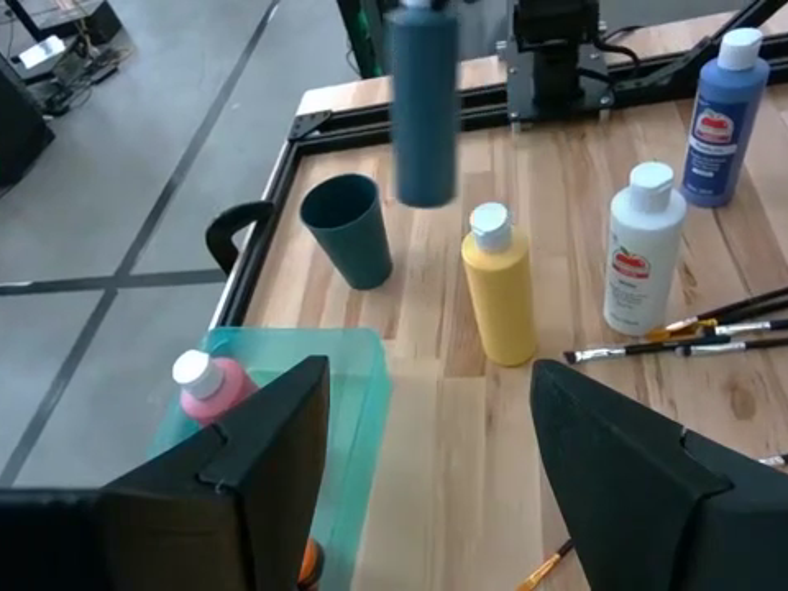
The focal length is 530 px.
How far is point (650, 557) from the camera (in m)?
0.067
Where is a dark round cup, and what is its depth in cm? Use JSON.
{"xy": [352, 232], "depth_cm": 50.7}
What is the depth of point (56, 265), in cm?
234.1
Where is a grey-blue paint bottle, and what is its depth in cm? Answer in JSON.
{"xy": [427, 102], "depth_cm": 36.2}
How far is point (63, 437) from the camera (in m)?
1.694
